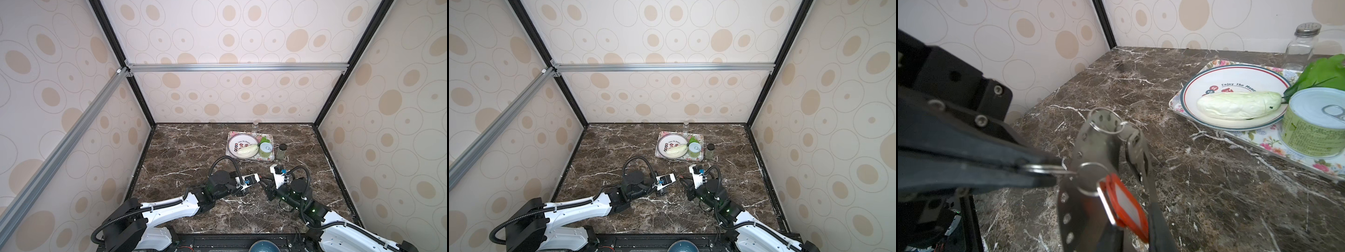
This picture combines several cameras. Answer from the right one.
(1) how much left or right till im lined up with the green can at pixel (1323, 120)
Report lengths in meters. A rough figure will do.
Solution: It comes to 0.24 m right.
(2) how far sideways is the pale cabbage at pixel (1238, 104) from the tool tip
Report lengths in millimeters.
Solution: Should be 174 mm right.
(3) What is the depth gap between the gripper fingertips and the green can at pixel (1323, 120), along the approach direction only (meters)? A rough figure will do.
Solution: 0.13 m forward.
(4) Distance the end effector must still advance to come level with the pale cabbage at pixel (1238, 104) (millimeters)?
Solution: I'd say 205 mm.
